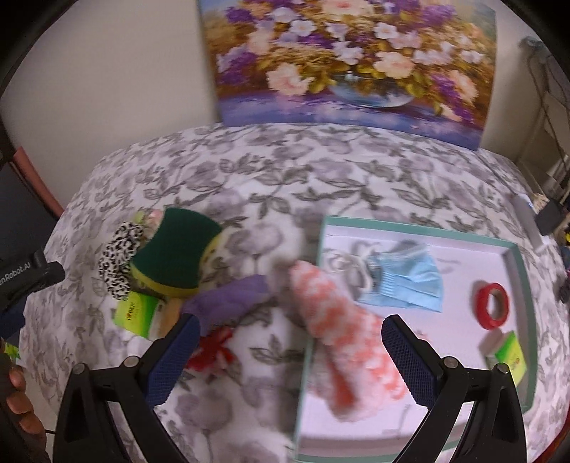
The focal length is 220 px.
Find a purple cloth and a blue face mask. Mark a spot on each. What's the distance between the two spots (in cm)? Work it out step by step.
Purple cloth: at (232, 299), depth ≈ 17.3 cm
Blue face mask: at (410, 278), depth ≈ 18.2 cm
Difference in the image plane ≈ 16.1 cm
Depth difference = 18.2 - 17.3 = 0.9 cm
Total distance = √(difference in the image plane² + depth difference²) = √(16.1² + 0.9²) = 16.1 cm
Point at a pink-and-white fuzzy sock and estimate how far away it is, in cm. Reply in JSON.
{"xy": [342, 335], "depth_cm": 14.6}
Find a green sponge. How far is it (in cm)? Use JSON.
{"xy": [178, 249], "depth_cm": 19.7}
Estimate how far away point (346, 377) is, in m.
0.13
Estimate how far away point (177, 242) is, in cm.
20.0
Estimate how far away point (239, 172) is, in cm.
32.0
